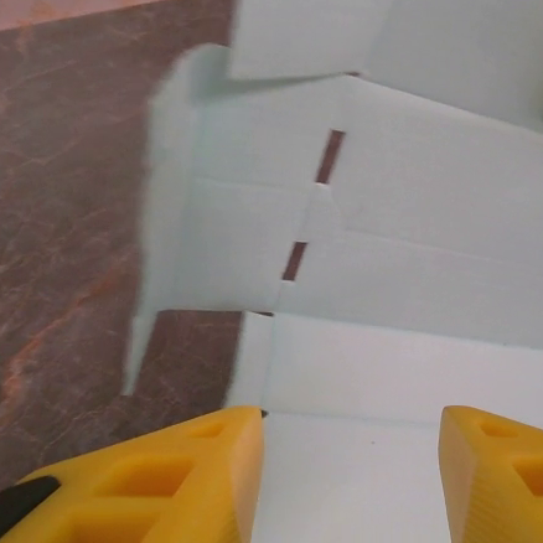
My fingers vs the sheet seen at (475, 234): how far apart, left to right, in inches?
Maybe 1.8in to the right.

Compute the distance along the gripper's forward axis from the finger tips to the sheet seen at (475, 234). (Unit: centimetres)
Roughly 9.7cm ahead of the tips.

